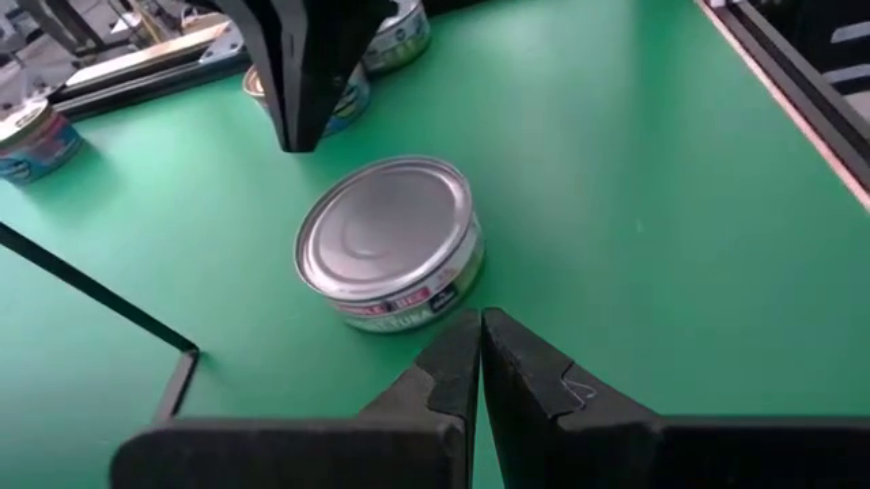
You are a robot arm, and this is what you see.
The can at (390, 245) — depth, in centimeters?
Roughly 18.7 cm
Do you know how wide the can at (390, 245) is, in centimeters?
Roughly 8.0 cm
